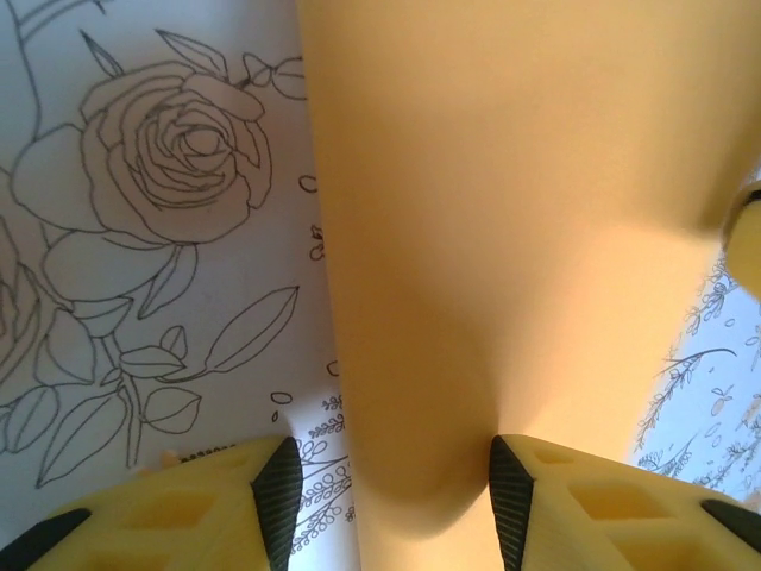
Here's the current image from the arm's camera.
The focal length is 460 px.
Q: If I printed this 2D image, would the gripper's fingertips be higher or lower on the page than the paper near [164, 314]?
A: lower
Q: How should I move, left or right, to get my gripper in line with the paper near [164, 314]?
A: left
